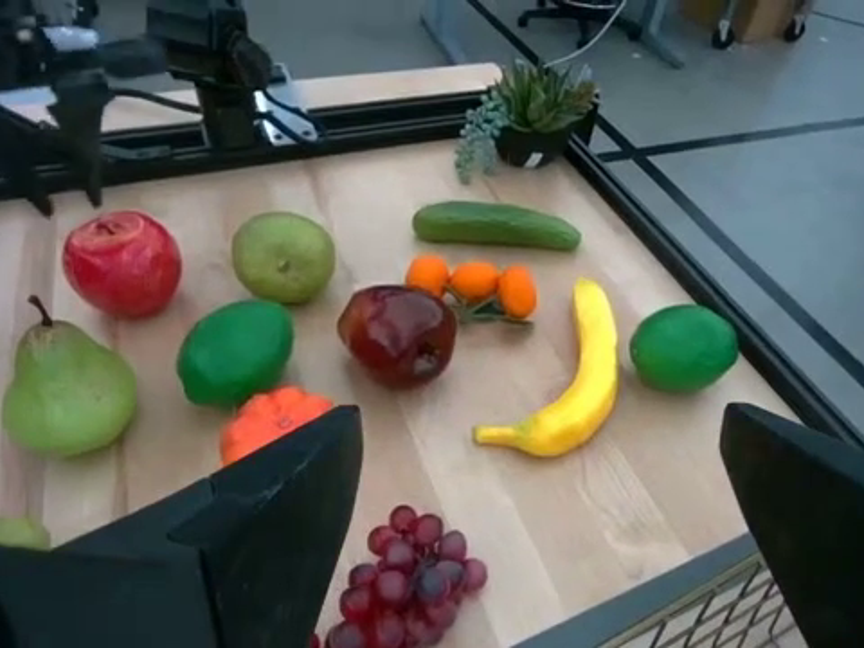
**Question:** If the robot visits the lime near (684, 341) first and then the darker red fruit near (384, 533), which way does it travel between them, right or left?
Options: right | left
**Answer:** left

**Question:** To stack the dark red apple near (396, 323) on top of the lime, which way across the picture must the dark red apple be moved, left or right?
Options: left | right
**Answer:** right

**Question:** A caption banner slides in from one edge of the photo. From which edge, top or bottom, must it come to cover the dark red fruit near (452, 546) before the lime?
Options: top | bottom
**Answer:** bottom

